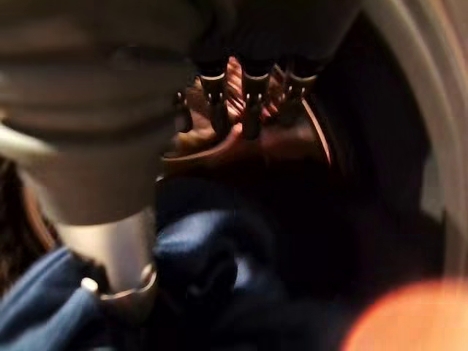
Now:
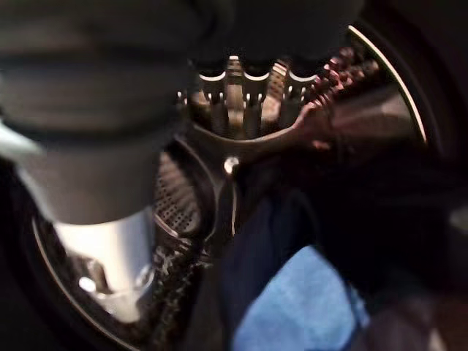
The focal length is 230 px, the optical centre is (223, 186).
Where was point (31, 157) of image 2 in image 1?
on the gripper
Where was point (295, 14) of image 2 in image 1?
on the gripper
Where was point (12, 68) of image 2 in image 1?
on the gripper
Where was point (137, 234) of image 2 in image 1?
on the gripper
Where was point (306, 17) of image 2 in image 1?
on the gripper
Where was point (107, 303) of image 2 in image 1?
on the gripper
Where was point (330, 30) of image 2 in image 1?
on the gripper
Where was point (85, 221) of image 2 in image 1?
on the gripper
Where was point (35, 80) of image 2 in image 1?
on the gripper
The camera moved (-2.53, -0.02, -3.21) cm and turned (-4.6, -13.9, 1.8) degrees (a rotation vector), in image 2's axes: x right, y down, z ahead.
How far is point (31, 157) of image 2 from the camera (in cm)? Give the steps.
Same point in image 1: it moves with the camera, so can't triangulate
Estimated depth ≈ 7.2 cm
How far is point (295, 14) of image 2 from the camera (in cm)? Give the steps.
Same point in image 1: it moves with the camera, so can't triangulate
Estimated depth ≈ 6.4 cm
